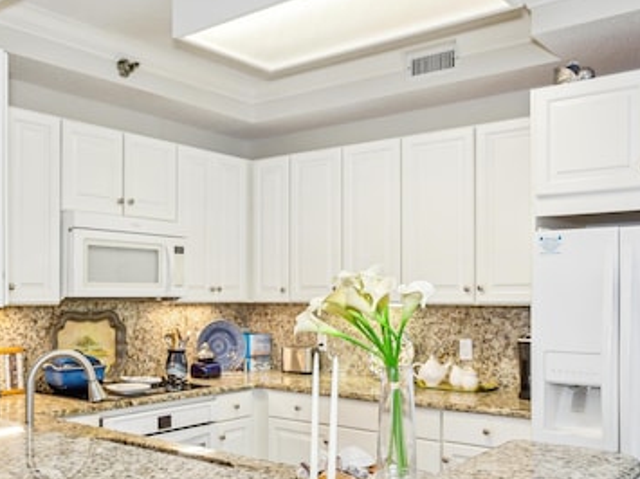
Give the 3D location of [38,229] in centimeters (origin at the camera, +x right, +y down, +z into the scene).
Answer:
(-140, -5, 339)

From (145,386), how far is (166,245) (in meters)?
0.82

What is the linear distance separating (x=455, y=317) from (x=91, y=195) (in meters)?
2.15

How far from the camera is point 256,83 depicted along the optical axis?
4465mm

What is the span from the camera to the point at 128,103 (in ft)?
13.6

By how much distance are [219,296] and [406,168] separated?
139 centimetres

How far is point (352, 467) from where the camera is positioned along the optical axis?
1.92m

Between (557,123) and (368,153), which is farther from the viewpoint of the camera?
(368,153)

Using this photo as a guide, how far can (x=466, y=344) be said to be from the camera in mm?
3975

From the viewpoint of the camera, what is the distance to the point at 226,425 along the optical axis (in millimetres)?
3811

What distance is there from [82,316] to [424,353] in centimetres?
202

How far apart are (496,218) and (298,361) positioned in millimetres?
1555

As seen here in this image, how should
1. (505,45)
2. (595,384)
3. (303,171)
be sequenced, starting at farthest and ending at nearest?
1. (303,171)
2. (505,45)
3. (595,384)

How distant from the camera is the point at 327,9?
9.49 feet

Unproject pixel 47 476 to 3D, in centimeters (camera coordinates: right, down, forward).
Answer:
(-57, 49, 138)

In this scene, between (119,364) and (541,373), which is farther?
(119,364)

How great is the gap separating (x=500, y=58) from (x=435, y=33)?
0.35m

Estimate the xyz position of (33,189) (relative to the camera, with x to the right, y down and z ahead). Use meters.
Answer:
(-1.41, -0.24, 3.37)

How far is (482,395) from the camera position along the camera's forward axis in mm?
3663

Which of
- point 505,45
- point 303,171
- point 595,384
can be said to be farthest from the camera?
point 303,171

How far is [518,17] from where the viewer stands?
11.2 feet

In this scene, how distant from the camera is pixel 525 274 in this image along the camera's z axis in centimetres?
356

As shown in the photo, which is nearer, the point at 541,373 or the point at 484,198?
the point at 541,373
